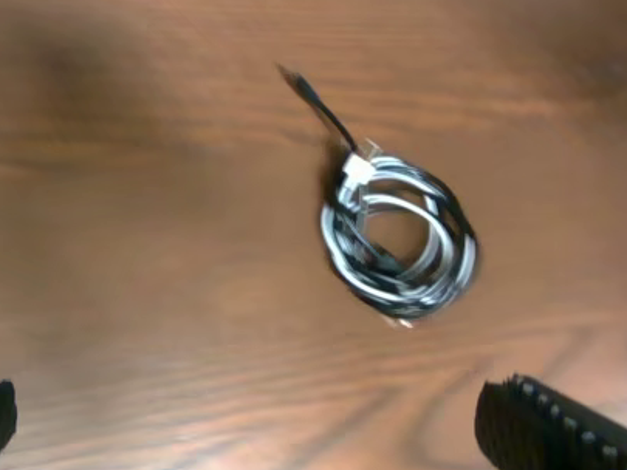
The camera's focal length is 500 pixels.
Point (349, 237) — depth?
13.8 inches
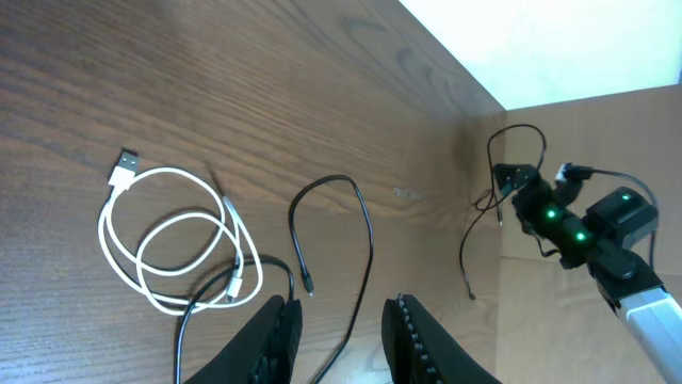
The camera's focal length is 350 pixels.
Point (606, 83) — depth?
30.8 inches
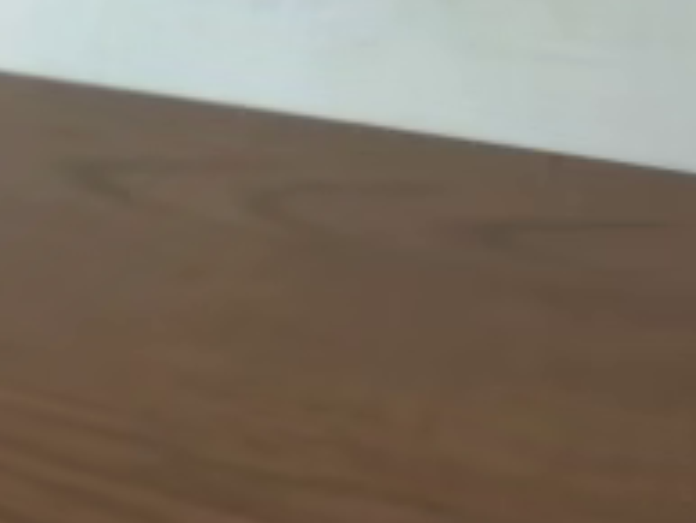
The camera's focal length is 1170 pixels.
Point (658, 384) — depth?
16.9 inches
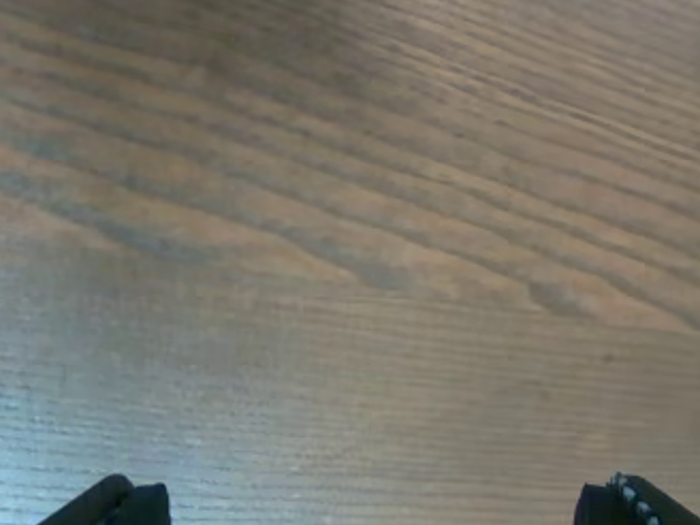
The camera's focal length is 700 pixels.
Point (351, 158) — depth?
10.7 inches
